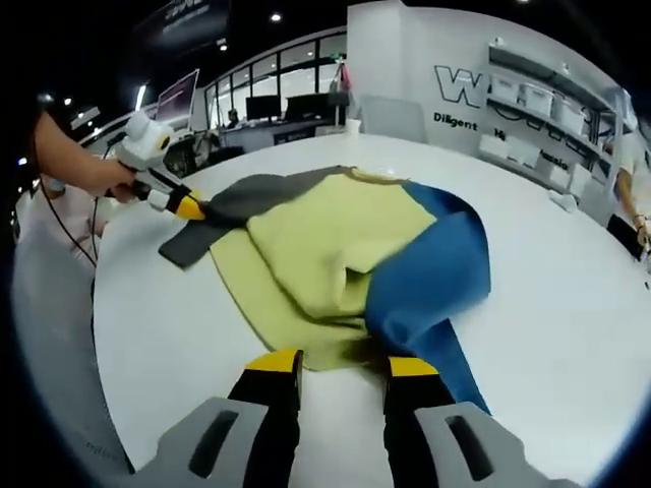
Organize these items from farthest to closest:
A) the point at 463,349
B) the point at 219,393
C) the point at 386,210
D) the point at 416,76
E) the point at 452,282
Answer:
the point at 416,76 > the point at 386,210 > the point at 452,282 > the point at 463,349 > the point at 219,393

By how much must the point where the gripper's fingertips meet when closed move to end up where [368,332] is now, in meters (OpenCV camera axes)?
(0.008, -0.007, -0.002)

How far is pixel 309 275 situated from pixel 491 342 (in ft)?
0.52

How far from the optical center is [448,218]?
8.48 inches

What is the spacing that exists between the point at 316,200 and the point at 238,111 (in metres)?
5.73

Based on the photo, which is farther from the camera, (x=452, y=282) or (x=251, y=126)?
(x=251, y=126)

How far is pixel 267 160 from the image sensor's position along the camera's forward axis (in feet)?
1.79

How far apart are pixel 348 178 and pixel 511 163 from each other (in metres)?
1.88

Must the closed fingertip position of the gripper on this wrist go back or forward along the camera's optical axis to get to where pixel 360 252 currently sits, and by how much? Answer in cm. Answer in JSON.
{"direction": "forward", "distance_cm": 3.4}

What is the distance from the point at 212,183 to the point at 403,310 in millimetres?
484

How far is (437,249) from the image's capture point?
17.3 cm

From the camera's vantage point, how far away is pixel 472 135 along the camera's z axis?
181.0cm

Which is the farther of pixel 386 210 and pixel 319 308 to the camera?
pixel 386 210

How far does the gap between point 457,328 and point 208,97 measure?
7.44 meters

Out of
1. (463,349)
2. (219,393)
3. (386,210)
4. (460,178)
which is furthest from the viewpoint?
(460,178)

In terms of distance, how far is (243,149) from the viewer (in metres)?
2.17

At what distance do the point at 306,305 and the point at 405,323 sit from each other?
0.06m

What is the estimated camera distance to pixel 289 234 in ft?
0.74

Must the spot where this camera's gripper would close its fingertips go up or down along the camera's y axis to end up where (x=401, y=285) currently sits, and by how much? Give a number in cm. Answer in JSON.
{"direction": "up", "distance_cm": 3.4}

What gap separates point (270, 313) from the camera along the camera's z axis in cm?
14.8

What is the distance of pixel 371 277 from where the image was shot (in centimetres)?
15.2

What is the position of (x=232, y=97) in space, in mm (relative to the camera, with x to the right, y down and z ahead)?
(-2792, -4160, 4032)

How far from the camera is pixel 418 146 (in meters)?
0.77

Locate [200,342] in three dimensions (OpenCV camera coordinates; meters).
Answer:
(-0.105, 0.067, 0.130)

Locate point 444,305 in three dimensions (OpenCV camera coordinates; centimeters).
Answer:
(7.4, 3.6, 13.4)

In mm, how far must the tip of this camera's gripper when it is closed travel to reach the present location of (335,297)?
32

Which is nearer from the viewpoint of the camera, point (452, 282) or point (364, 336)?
point (364, 336)
